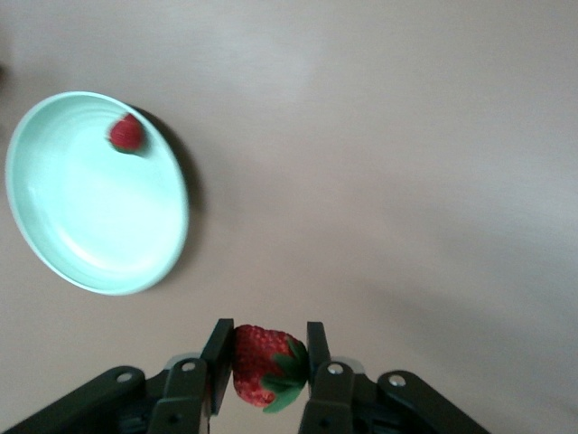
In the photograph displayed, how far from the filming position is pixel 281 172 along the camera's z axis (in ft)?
1.05

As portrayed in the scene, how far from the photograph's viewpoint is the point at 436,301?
316 millimetres

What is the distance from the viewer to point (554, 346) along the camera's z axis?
0.995 feet

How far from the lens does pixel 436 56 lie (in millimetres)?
272

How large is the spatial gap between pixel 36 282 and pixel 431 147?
0.46 m

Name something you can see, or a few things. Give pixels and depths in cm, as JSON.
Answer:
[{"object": "red strawberry", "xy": [259, 364], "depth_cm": 13.1}, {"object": "pale mint-green plate", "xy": [81, 236], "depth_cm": 37.5}]

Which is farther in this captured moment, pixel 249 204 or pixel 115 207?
pixel 115 207

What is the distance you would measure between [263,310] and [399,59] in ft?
0.86

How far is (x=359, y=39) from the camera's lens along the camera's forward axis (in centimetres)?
28.1

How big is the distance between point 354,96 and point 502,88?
0.11m

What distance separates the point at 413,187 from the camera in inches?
11.74

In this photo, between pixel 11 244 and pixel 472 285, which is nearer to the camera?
pixel 472 285

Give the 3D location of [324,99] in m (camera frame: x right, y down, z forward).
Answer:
(0.028, -0.103, 0.297)

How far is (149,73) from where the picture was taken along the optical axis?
32.4 cm

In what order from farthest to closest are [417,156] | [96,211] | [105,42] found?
[96,211]
[105,42]
[417,156]

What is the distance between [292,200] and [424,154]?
12.1cm

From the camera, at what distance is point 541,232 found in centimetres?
28.5

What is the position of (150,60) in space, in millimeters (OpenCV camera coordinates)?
(-131, -148, 321)
